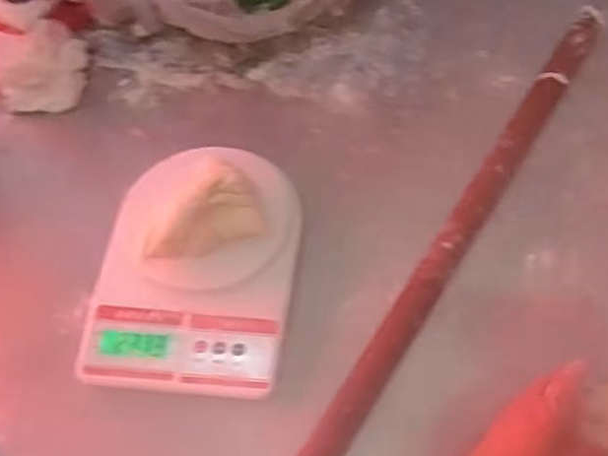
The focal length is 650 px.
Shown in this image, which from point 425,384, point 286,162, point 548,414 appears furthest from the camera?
point 286,162

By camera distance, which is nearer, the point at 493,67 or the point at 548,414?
the point at 548,414

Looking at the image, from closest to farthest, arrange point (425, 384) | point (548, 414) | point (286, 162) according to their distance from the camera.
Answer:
point (548, 414)
point (425, 384)
point (286, 162)

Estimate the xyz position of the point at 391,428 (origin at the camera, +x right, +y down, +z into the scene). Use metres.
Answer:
(0.070, 0.162, 0.515)

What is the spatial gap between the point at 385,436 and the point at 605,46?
1.519 feet

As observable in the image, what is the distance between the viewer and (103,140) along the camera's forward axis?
675mm

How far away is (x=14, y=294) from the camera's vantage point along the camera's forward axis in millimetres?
619

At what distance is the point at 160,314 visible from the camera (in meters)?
0.547

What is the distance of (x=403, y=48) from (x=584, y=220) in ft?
0.853

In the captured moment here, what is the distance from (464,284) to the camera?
56.0 centimetres

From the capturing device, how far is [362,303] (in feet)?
1.850

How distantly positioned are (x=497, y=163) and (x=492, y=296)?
0.122 m

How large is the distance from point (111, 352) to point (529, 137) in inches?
16.11

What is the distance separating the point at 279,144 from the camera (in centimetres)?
63.9

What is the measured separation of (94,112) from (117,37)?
87 mm

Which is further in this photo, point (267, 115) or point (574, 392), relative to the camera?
point (267, 115)

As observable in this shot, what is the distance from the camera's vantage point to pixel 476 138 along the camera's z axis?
2.002 ft

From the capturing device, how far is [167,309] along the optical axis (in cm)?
54.8

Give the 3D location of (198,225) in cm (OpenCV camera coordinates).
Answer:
(-7.8, -0.1, 53.6)

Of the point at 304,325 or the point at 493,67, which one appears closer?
the point at 304,325

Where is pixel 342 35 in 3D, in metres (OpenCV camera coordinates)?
(0.043, -0.200, 0.699)

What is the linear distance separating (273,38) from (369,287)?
28.5cm

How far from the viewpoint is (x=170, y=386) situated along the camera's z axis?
1.756ft
